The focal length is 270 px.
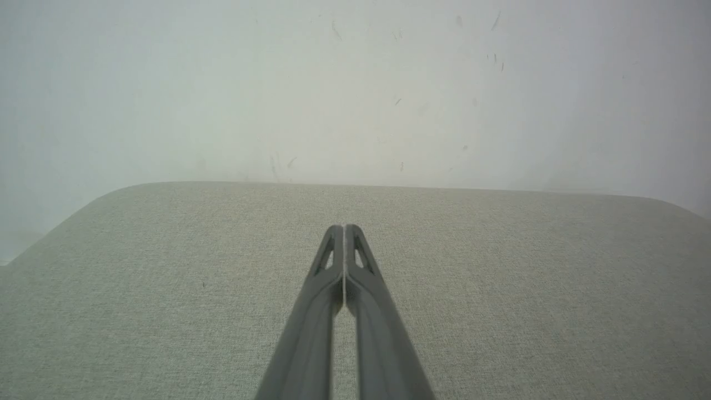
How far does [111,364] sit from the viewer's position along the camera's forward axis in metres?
0.19

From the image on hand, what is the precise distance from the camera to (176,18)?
1.416 ft

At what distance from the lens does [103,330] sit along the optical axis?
21.6 cm

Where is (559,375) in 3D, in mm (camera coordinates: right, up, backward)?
(147, -131, -187)

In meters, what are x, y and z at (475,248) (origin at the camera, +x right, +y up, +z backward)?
(0.134, -0.062, -0.300)

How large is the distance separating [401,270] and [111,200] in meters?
0.41

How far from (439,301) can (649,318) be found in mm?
183

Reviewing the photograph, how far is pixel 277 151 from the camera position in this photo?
21.51 inches

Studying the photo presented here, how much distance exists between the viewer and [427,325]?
0.22 meters

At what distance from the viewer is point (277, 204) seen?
0.38m

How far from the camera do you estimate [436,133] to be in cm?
54.4

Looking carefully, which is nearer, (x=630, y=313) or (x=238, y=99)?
(x=630, y=313)

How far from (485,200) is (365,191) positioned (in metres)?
0.17

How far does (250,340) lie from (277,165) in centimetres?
39.8

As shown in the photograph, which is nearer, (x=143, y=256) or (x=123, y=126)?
(x=143, y=256)

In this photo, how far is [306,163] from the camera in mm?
561

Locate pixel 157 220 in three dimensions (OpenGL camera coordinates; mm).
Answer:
(-251, -37, -345)

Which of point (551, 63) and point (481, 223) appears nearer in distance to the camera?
point (481, 223)

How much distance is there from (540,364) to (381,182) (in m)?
0.43

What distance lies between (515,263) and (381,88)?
14.31 inches

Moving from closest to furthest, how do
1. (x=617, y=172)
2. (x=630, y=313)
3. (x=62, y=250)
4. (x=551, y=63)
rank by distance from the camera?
1. (x=630, y=313)
2. (x=62, y=250)
3. (x=551, y=63)
4. (x=617, y=172)

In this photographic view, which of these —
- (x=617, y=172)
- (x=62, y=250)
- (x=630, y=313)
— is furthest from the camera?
(x=617, y=172)

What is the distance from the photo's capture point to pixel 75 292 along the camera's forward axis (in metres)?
0.24
